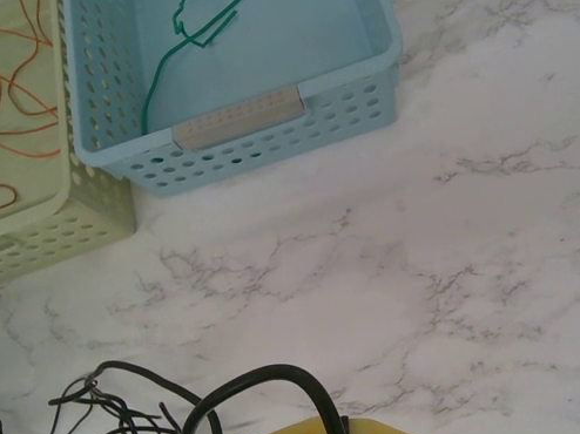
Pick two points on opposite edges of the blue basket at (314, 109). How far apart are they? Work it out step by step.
Physical size ≈ 21.1 cm
Opposite edges: (69, 88), (396, 88)
Size in pixels = 396 − 69 = 327 px
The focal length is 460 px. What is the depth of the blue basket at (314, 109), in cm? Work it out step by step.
Distance = focal length × physical size ÷ size in pixels = 460 × 21.1 ÷ 327 = 29.7 cm
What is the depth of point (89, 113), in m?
0.302
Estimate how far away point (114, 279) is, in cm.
35.1
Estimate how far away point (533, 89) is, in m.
0.327
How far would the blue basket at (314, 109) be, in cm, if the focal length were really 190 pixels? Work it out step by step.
Distance = focal length × physical size ÷ size in pixels = 190 × 21.1 ÷ 327 = 12.3 cm
